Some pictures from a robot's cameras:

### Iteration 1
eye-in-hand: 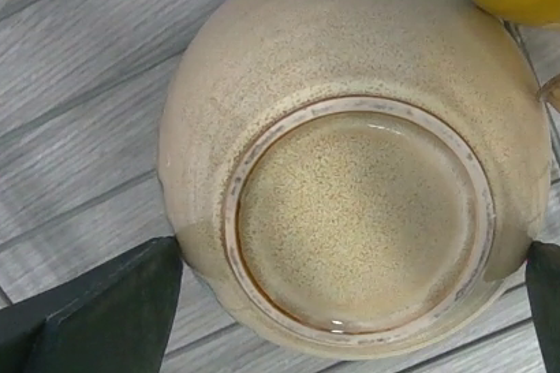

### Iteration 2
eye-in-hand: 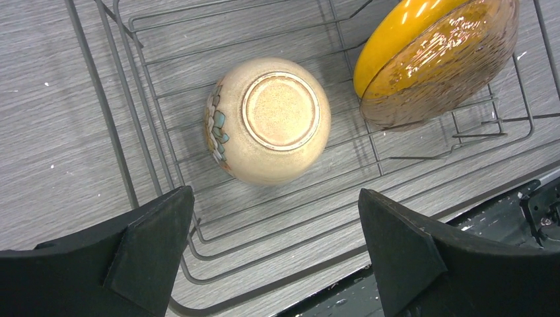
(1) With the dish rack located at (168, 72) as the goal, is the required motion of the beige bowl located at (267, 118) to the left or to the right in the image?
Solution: left

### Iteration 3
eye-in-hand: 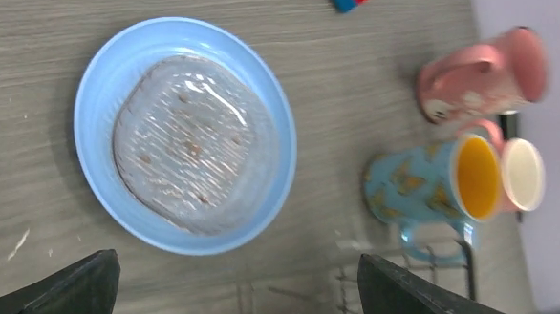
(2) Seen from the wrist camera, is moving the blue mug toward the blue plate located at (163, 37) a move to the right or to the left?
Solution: left
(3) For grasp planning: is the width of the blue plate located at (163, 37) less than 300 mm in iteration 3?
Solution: yes
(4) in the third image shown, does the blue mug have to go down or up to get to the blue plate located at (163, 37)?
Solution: up
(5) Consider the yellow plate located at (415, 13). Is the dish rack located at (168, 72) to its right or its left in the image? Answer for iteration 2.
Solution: left
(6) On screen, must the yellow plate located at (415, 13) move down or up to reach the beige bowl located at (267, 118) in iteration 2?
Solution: down
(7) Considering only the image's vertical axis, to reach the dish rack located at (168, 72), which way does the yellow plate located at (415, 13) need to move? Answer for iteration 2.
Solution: down
